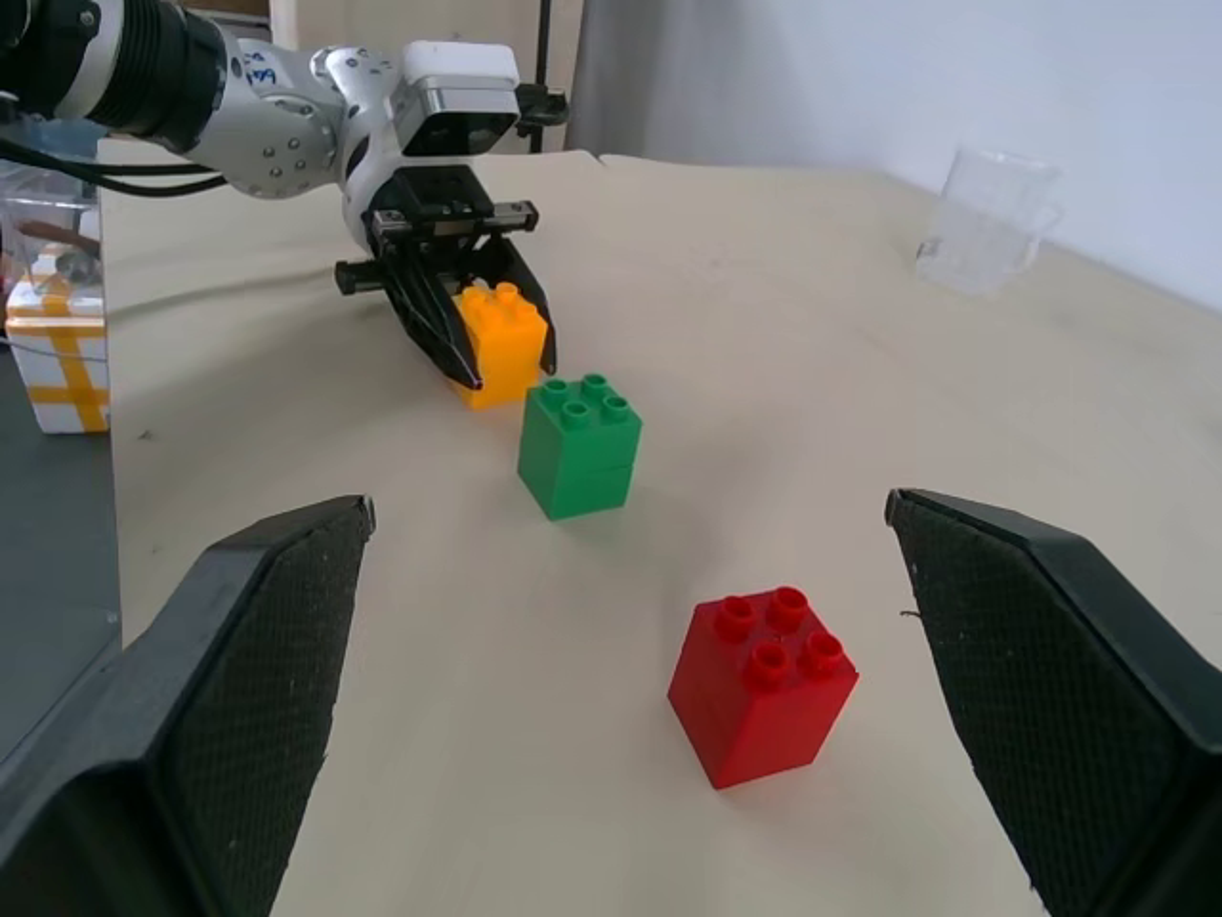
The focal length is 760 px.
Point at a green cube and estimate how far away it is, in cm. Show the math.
Pixel: (579, 425)
Edges: (570, 517), (588, 374)
Size in pixels = √((588 - 570)² + (517 - 374)²) = 144 px
Actual size ≈ 5.1 cm
Distance from the camera = focal length · actual size / size in pixels = 760 · 5.1 / 144 = 26.9 cm
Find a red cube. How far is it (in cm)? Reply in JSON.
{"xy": [760, 686], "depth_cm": 17.3}
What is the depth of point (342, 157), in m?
0.338
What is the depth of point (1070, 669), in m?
0.067
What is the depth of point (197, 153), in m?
0.316
